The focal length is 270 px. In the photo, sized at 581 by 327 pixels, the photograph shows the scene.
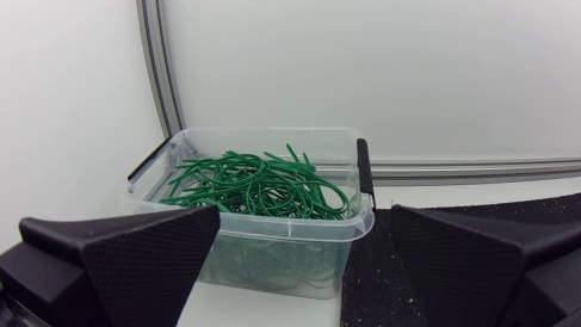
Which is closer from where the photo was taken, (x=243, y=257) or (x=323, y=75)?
(x=243, y=257)

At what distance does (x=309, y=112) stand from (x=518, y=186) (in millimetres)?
507

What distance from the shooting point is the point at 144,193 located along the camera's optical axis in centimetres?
31.7

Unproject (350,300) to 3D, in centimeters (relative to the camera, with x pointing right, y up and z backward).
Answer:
(7.5, -18.1, -31.7)

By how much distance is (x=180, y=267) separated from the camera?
3.13 inches

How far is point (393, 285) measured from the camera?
12.78 inches

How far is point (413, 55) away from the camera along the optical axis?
42.4cm

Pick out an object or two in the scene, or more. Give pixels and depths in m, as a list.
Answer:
- bin [255, 238]: 0.240 m

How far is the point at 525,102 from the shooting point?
0.411 meters

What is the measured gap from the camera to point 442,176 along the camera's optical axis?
1.632 feet

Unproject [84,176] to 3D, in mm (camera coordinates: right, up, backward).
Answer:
(-326, -28, -337)

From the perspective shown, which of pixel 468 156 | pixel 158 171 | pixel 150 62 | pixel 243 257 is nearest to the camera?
pixel 243 257

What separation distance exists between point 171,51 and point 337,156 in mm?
405

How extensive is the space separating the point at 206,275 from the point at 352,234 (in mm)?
236

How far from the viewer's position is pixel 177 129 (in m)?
0.554

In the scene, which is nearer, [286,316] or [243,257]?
[243,257]

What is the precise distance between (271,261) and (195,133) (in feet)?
0.774

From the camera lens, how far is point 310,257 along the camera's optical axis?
27.1 centimetres
